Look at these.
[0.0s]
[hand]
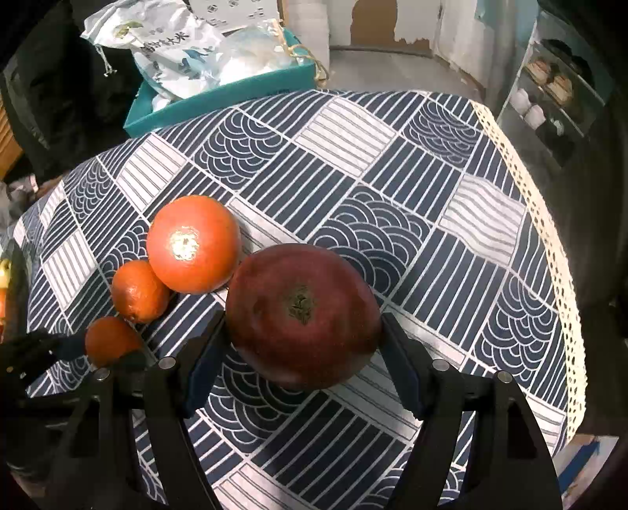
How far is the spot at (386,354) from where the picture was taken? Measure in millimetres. 97 millimetres
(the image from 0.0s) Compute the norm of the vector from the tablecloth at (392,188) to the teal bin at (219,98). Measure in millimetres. 312 millimetres
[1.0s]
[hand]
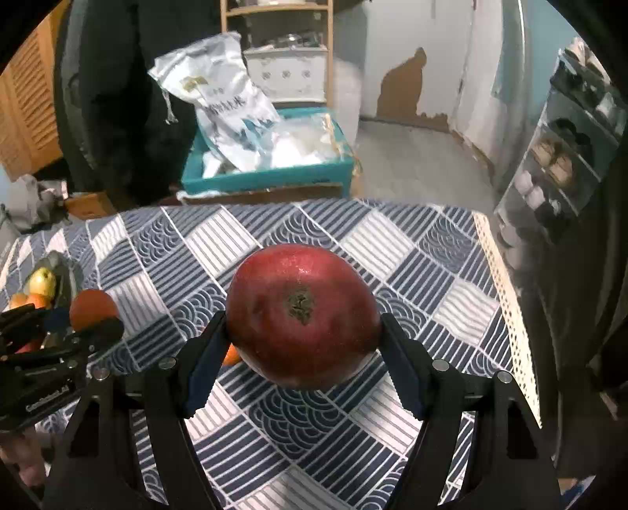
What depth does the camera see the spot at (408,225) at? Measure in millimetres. 310 millimetres
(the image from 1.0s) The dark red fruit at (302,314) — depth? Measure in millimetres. 87 millimetres
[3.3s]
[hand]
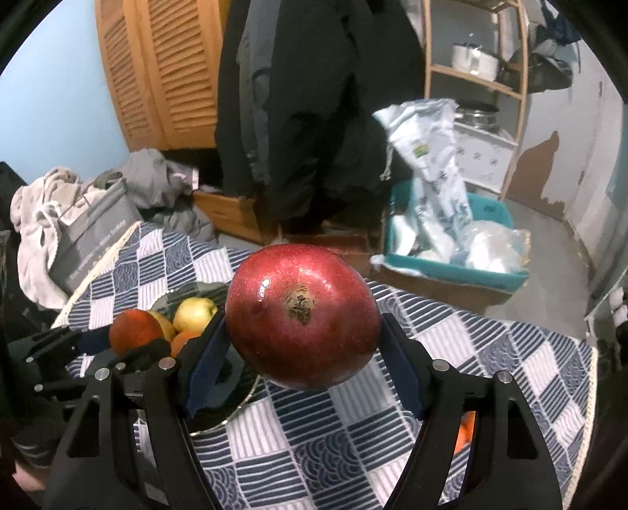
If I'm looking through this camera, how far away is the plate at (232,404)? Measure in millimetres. 261 millimetres
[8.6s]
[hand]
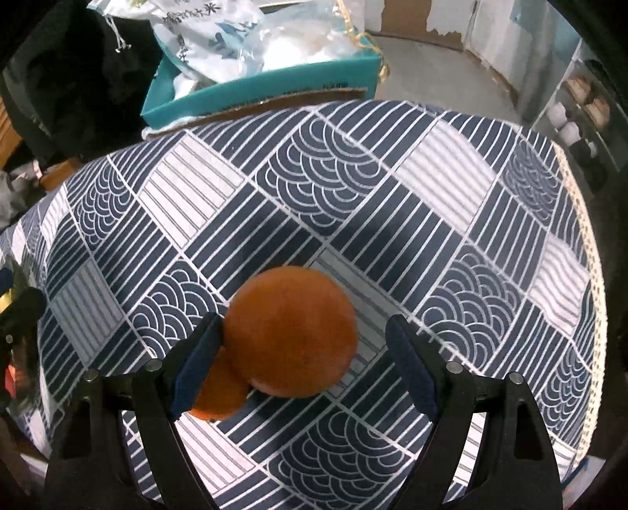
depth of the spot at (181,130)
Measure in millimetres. 170 millimetres
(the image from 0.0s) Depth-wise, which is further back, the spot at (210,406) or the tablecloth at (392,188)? The tablecloth at (392,188)
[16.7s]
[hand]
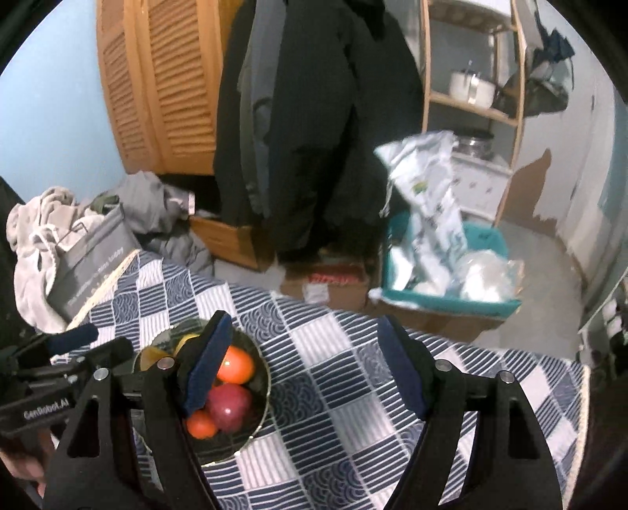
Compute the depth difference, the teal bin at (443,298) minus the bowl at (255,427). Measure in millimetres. 191 millimetres
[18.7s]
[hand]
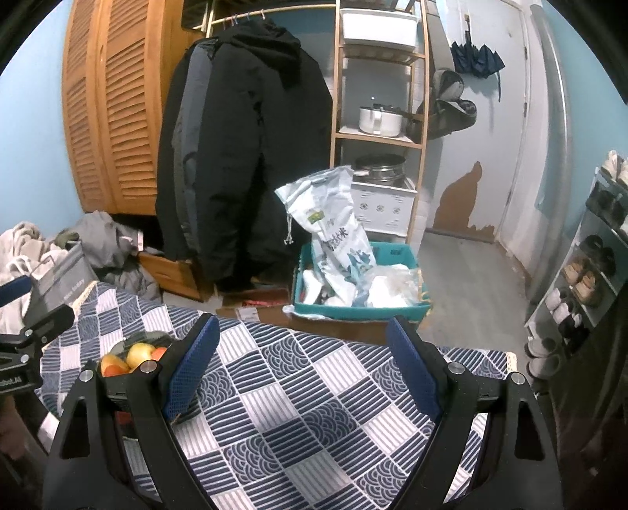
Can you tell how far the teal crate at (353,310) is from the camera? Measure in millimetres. 556 millimetres
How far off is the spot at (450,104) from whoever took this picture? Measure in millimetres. 548 millimetres
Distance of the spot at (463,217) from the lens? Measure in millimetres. 1453 millimetres
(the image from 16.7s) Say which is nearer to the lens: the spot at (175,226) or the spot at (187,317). The spot at (187,317)
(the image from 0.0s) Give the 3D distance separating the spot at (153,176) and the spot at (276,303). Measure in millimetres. 215 millimetres
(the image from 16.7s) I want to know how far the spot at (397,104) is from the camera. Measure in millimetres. 451 millimetres
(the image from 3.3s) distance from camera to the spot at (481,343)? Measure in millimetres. 273 millimetres
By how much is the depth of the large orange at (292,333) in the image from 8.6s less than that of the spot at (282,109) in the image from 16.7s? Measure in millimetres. 319 millimetres
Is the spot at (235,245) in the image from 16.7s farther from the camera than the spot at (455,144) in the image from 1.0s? No
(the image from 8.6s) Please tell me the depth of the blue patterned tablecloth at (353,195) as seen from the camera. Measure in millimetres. 162 millimetres
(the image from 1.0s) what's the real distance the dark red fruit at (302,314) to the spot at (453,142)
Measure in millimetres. 1756 millimetres
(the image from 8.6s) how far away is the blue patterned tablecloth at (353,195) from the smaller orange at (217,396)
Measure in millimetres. 149 millimetres
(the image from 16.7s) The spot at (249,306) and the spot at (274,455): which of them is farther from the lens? The spot at (249,306)
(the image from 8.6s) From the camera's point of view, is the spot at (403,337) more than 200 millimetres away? No
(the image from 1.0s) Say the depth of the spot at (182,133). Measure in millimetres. 490 millimetres
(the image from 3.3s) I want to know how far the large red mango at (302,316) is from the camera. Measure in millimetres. 87 millimetres
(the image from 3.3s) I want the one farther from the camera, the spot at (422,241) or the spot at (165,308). The spot at (422,241)
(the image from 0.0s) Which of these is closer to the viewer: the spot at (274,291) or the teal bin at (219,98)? The spot at (274,291)
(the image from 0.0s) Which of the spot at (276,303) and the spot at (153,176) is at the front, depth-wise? The spot at (276,303)
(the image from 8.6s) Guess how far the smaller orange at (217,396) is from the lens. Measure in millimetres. 101 millimetres
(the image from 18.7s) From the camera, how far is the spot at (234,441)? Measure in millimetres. 279 millimetres
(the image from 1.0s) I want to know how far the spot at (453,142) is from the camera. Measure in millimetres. 1287 millimetres
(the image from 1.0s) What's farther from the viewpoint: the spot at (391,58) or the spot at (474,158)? The spot at (474,158)
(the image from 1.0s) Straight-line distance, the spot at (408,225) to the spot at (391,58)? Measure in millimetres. 1369 millimetres
